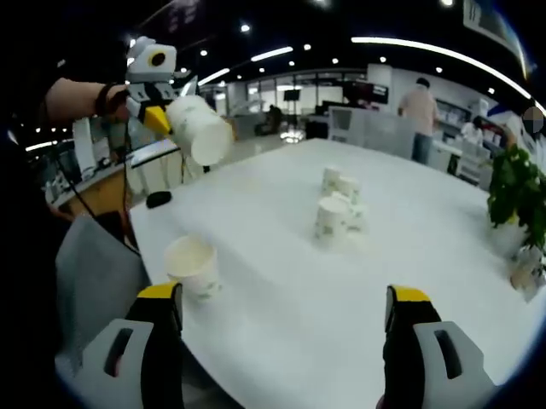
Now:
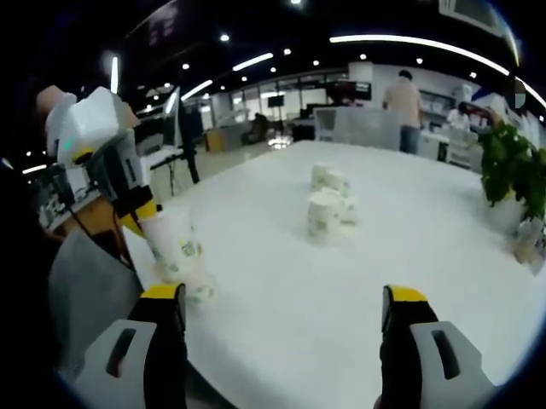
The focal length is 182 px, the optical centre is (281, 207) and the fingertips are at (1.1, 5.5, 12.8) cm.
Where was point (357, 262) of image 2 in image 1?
[360, 269]
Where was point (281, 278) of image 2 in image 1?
[286, 278]
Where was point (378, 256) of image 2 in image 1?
[381, 265]
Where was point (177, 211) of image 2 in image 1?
[187, 201]
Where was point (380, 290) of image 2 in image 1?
[384, 291]
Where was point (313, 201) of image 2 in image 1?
[322, 206]
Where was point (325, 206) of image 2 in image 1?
[334, 212]
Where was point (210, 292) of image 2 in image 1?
[217, 288]
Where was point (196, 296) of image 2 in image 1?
[202, 292]
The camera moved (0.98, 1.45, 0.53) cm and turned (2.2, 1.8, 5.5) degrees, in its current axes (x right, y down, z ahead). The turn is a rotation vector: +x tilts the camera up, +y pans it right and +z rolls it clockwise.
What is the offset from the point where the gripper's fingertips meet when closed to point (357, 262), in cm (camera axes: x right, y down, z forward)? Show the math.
Same point in image 1: (360, 269)
Lens distortion: too large to triangulate
Depth ≈ 26.8 cm
Right of the camera ≈ 12.4 cm
Down from the camera ≈ 8.9 cm
Offset = (right, down, depth) − fingertips = (12.4, 8.9, 26.8) − (1.1, 5.5, 12.8) = (11.3, 3.4, 14.0) cm
Is that point where the fingertips would close? no
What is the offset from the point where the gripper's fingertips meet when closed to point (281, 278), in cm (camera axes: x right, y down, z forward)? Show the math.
Same point in image 1: (286, 278)
Lens distortion: small
Without the rotation = (286, 278) rotated by (-2.2, -1.8, -5.5) degrees = (288, 286)
Disparity in y = 286 − 278 = 8 px, too small to triangulate
Depth ≈ 25.9 cm
Right of the camera ≈ 0.0 cm
Down from the camera ≈ 10.7 cm
Offset = (right, down, depth) − fingertips = (0.0, 10.7, 25.9) − (1.1, 5.5, 12.8) = (-1.1, 5.2, 13.1) cm
Is that point where the fingertips would close? no
